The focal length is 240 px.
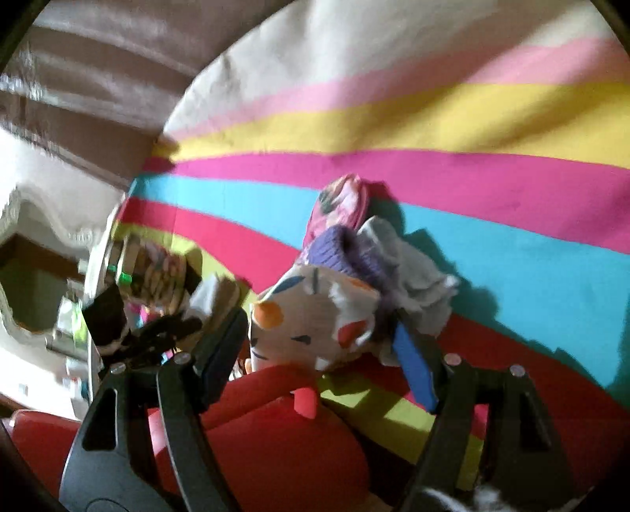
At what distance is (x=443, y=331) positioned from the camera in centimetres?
13.1

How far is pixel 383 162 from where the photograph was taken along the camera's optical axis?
0.558ft

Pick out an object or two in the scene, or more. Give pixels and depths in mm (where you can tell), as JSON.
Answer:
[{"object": "white printed cloth", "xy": [315, 315], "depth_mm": 113}, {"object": "pink pouch", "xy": [341, 204], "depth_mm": 177}, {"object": "purple sock", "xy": [346, 252]}]

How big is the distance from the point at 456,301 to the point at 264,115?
0.699ft

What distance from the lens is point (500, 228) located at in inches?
4.40

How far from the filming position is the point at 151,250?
15.28 inches

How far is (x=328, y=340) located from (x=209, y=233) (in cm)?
34.7

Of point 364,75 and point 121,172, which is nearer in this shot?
point 364,75

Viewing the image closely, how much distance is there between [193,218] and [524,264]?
0.500 m

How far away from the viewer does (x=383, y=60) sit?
0.302ft

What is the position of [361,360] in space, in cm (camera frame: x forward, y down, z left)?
(16.2, 8.3, -3.1)

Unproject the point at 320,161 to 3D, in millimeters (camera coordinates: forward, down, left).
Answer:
(213, -78, -2)

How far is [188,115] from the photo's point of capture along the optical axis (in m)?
0.252

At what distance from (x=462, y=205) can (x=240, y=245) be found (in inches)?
10.64

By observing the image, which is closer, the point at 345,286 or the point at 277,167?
the point at 345,286

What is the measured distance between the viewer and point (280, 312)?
110 mm

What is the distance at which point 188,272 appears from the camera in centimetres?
41.3

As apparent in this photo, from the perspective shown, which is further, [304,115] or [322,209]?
[322,209]
